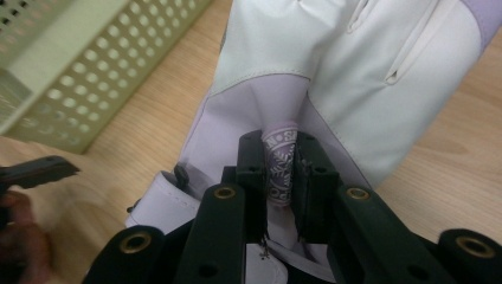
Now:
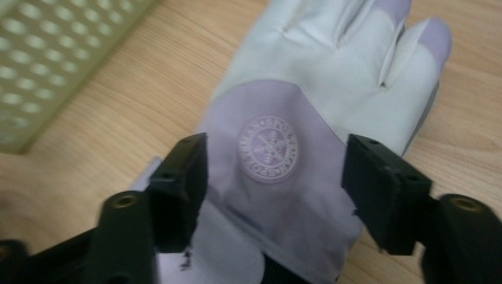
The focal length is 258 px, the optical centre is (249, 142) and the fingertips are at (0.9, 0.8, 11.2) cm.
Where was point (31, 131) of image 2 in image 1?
[92, 135]
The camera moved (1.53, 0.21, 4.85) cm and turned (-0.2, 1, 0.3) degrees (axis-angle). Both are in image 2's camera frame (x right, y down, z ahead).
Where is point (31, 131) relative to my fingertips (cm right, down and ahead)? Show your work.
Same point in image 1: (92, 135)
Lens distortion: small
Corrected for the turn = (92, 135) rotated by (0.2, -1, -0.3) degrees = (86, 135)
Disparity in x = 86 − 31 = 55 px
Pixels from centre = 86 − 249 = -163 px
Depth = (focal length × move right − pixels from centre × move ahead) ÷ disparity = (258 × 1.53 − (-163) × 4.85) ÷ 55 = (394.74 − (-790.55)) ÷ 55 = 1185.29 ÷ 55 = 21.6 cm
Right of the camera ≈ -18.5 cm
Down from the camera ≈ -0.9 cm
Offset = (right, down, depth) − fingertips = (-18.5, -0.9, 21.6) − (0.9, 0.8, 11.2) = (-19.4, -1.7, 10.4) cm
Between the fingers? no
